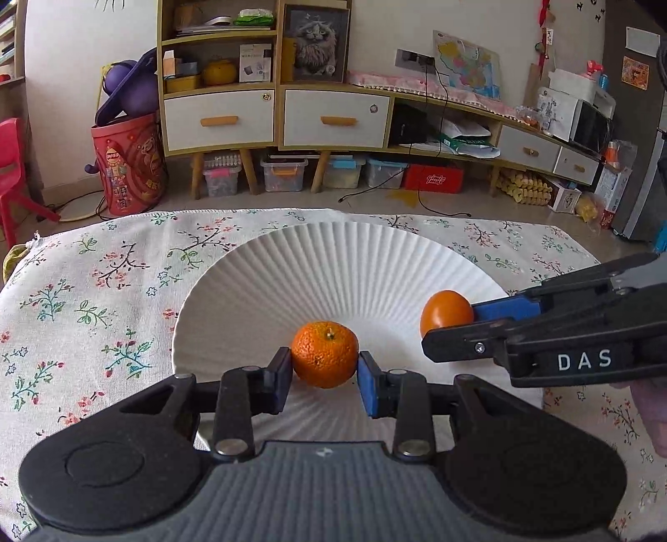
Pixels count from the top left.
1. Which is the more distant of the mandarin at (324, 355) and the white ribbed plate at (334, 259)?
white ribbed plate
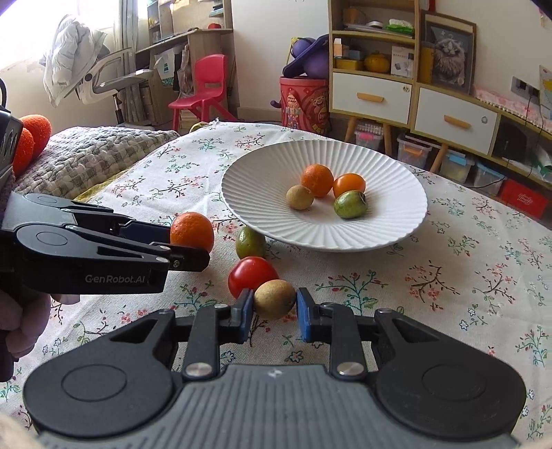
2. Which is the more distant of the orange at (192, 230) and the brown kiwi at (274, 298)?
orange
